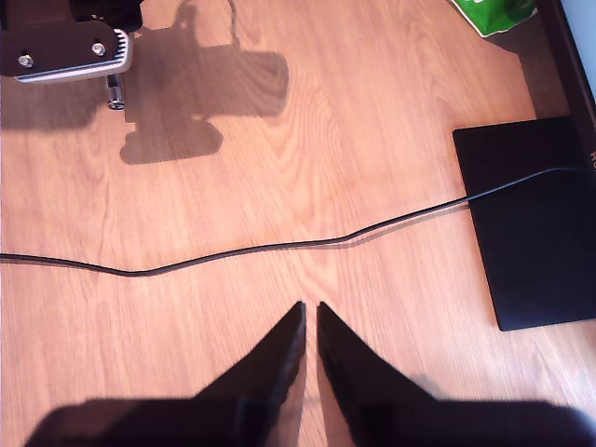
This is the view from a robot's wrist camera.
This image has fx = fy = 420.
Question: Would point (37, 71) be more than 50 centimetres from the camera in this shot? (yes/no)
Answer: no

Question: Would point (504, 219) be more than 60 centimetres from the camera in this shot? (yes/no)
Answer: no

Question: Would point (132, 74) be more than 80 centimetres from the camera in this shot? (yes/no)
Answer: no

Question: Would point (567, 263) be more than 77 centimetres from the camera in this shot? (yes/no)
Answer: no

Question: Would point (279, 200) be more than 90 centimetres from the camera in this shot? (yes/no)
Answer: no

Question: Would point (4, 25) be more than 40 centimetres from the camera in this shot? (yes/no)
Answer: no

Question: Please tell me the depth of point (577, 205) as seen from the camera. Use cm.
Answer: Point (577, 205) is at a depth of 38.5 centimetres.

